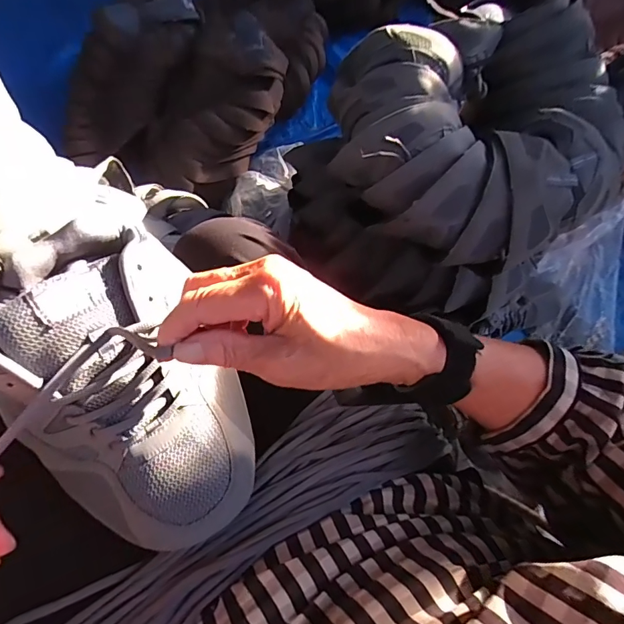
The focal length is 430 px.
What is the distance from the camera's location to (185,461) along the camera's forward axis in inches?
11.31

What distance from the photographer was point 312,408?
0.363m

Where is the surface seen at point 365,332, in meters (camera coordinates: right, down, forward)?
(0.029, 0.011, 0.229)

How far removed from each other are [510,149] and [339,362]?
14.41 inches

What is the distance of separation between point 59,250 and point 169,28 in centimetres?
74.0

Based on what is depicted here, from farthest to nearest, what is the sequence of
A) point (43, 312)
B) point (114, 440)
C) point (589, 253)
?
point (589, 253)
point (114, 440)
point (43, 312)

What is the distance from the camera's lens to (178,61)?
83.7 centimetres

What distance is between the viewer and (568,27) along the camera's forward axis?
532mm

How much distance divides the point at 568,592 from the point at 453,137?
41.4cm

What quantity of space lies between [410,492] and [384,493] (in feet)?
0.067

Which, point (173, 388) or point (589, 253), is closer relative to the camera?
point (173, 388)

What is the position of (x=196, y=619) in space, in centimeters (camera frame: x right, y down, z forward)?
(-7.5, 20.0, 27.6)

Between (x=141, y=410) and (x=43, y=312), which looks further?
(x=141, y=410)

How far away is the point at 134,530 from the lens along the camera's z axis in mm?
287

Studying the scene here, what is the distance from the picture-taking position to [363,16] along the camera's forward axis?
1.047 meters

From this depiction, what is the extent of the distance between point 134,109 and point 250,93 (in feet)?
0.781

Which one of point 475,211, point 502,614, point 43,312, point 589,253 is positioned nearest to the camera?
point 502,614

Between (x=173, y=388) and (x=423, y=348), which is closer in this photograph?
(x=423, y=348)

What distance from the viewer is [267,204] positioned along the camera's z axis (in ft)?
2.794

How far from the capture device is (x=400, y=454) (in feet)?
1.149

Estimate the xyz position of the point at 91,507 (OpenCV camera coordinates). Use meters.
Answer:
(-0.151, 0.134, 0.290)

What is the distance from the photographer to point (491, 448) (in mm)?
317

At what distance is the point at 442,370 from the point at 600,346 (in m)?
0.749
